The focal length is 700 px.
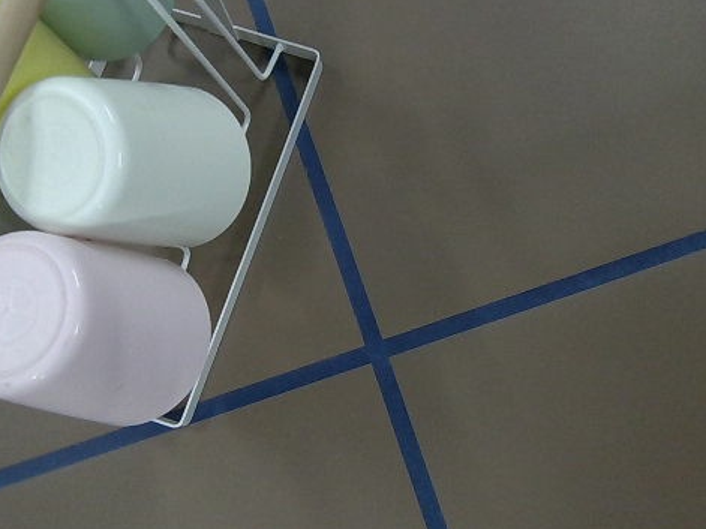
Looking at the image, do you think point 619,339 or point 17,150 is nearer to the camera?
point 17,150

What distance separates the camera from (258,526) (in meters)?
0.372

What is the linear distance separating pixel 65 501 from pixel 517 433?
246 mm

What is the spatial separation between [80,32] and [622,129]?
28.7 centimetres

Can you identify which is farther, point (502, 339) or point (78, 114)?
point (502, 339)

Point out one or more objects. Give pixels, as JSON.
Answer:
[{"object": "wire rack", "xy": [254, 239]}]

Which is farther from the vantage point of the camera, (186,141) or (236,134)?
(236,134)

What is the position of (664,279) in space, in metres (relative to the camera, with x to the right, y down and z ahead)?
(0.168, 0.008, 0.377)

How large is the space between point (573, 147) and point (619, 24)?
8.0 centimetres

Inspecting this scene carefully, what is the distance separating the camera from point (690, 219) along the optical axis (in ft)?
1.249

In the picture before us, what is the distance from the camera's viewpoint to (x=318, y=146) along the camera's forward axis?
404mm

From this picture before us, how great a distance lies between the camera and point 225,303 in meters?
0.387

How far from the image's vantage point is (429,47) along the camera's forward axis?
1.340ft

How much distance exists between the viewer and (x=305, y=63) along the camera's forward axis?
412 millimetres

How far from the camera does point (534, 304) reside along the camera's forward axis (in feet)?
1.246

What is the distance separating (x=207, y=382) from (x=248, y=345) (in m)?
0.030

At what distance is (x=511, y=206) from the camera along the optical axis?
38.9 centimetres

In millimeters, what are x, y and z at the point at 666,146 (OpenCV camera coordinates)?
(175, -66, 388)
